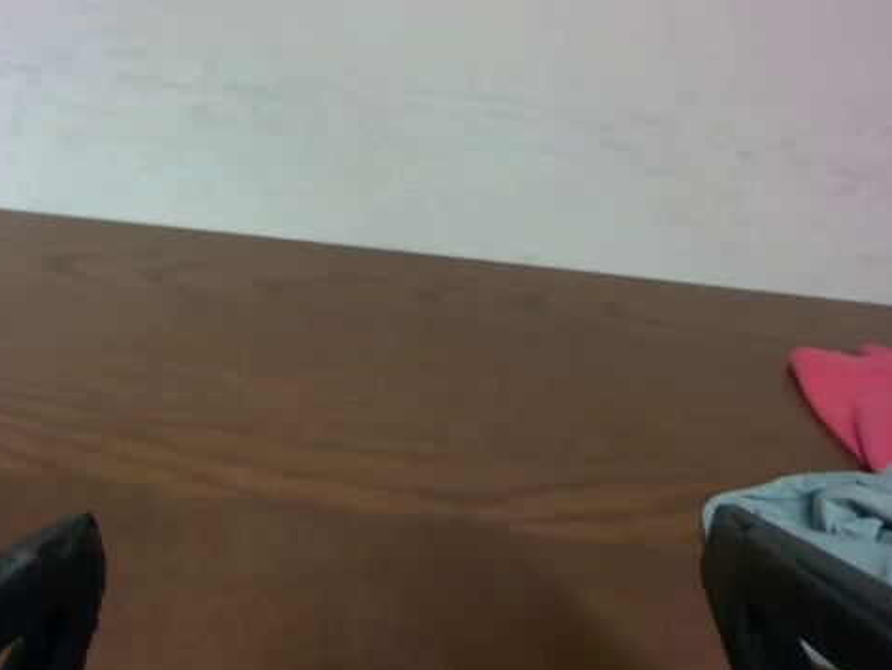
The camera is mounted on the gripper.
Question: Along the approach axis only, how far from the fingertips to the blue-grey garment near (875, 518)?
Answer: 16.2 cm

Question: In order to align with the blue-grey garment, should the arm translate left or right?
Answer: right

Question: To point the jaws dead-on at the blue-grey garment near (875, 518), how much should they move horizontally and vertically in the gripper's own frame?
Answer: right: 23.2 cm; down: 13.2 cm

